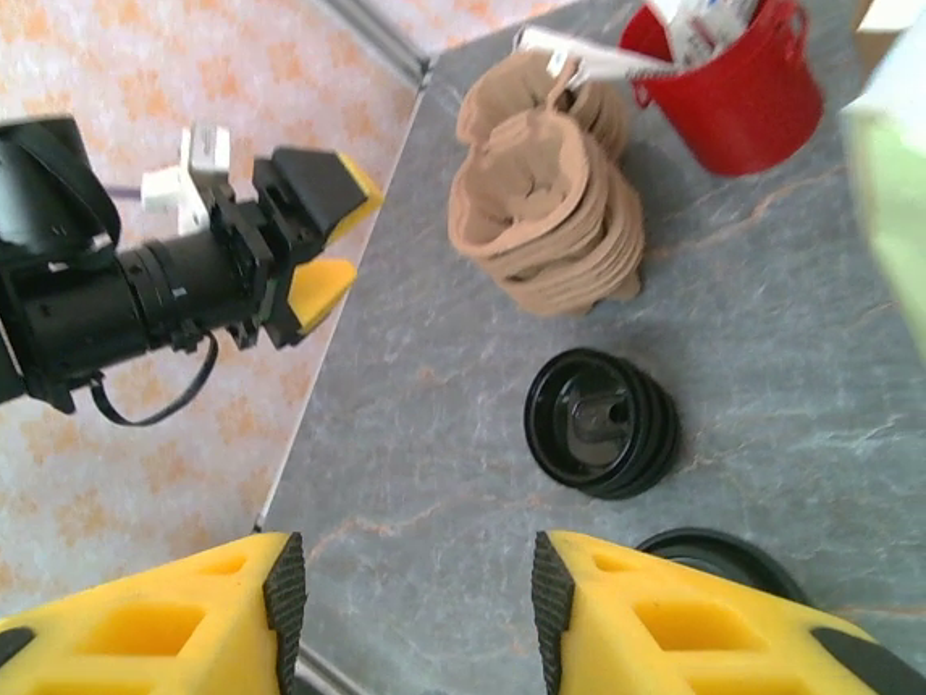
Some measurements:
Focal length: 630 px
- In the picture from the camera on the wrist, what's the up/down difference between the red container at pixel [744, 109] and the gripper's direction line? Give it in cm. Tell me briefly.
- 1.9 centimeters up in the tool frame.
- If you want to line up with the red container at pixel [744, 109], is it a left or a right move? Tell me briefly.
- Looks like right.
- Tell me how much farther the gripper must advance to line up with the red container at pixel [744, 109]. Give it in cm. Tell me briefly.
- About 35.4 centimeters.
